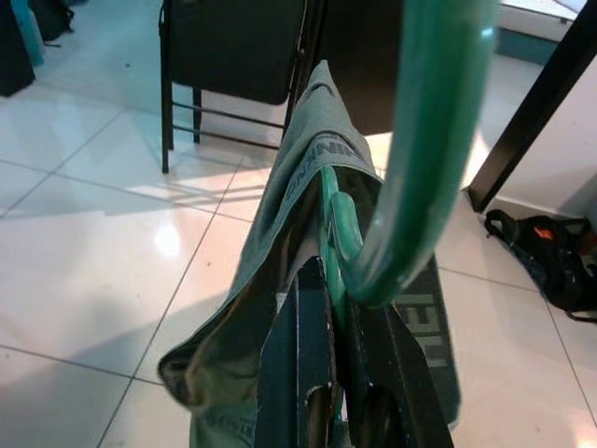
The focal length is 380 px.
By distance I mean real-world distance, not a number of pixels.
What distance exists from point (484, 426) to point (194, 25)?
1181mm

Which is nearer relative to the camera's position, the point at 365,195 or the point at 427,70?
the point at 427,70

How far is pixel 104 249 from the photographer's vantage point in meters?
0.98

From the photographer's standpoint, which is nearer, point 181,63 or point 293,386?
point 293,386

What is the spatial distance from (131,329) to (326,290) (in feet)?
2.94

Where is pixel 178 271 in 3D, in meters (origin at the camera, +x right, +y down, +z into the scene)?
(-0.306, 0.130, 0.977)

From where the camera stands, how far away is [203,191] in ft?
3.96

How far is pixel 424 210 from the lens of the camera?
60mm

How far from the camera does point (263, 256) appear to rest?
144mm

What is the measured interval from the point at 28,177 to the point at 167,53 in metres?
0.55

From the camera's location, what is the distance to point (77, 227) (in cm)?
101.6

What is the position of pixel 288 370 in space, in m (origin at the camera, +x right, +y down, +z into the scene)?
(-0.002, 0.027, 0.068)

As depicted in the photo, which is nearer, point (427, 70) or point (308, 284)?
point (427, 70)

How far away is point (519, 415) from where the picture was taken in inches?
34.24

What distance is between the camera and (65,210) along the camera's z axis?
1049 millimetres

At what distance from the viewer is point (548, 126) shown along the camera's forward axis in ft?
3.76

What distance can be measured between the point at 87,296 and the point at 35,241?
0.734ft

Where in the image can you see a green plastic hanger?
[410, 186]
